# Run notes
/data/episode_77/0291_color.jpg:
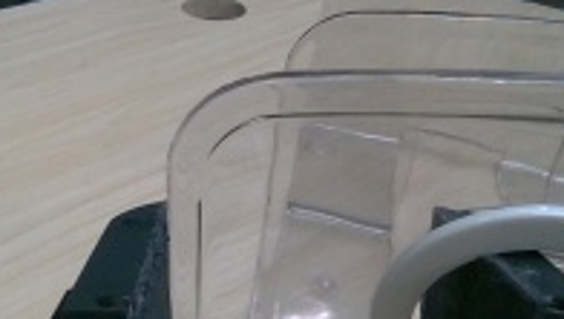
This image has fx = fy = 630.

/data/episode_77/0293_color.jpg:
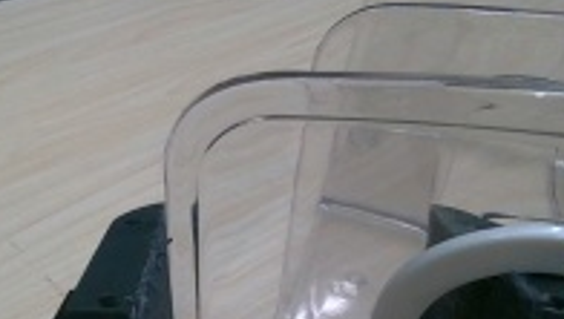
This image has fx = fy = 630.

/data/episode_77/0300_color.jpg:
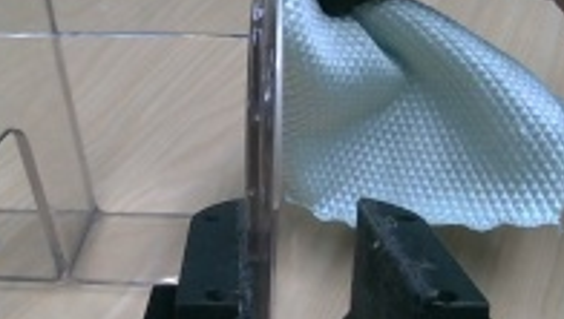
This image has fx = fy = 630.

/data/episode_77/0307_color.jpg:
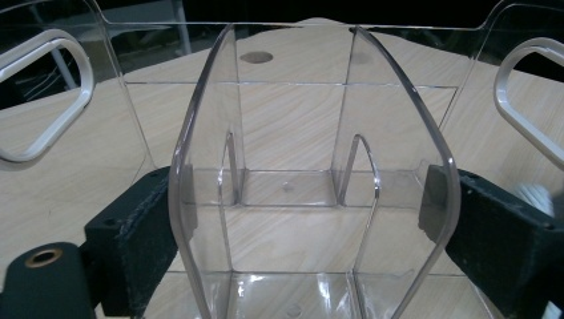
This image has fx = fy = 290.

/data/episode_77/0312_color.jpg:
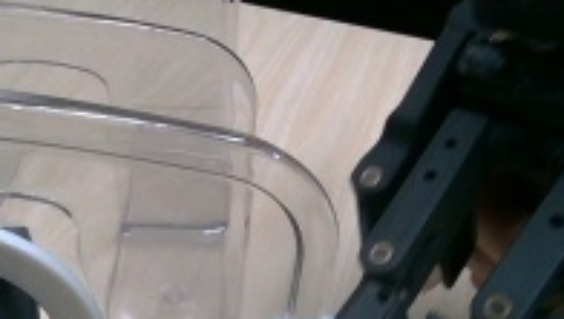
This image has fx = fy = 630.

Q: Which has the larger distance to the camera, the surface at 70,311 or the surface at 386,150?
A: surface at 386,150
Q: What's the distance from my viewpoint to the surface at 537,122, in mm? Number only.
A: 148
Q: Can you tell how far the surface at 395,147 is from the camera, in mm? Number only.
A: 154
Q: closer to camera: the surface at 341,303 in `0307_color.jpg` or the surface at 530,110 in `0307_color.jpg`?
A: surface at 341,303 in `0307_color.jpg`
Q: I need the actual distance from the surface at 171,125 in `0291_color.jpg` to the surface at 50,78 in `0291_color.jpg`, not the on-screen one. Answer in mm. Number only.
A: 89
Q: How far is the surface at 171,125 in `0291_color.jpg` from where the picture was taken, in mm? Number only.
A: 342
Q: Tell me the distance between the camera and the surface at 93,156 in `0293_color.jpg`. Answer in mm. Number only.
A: 302
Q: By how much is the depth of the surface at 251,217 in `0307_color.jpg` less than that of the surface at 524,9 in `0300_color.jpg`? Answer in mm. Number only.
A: 215
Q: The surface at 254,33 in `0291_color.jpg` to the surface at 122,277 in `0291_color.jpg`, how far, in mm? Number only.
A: 393
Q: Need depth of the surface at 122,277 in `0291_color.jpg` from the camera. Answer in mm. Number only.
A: 78
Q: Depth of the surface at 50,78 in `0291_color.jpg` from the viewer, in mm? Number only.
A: 372
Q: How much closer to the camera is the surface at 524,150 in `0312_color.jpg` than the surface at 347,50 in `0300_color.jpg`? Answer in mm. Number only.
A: 53
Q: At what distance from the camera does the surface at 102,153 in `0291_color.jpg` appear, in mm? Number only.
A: 313
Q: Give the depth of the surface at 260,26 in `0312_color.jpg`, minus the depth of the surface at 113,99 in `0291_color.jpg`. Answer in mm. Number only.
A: 133
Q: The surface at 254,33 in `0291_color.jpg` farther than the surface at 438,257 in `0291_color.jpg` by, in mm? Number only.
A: 370
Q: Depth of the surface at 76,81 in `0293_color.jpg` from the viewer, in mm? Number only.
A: 360
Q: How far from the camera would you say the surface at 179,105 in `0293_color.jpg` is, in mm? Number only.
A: 348
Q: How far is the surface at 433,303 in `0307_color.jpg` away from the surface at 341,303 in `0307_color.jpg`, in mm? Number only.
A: 54
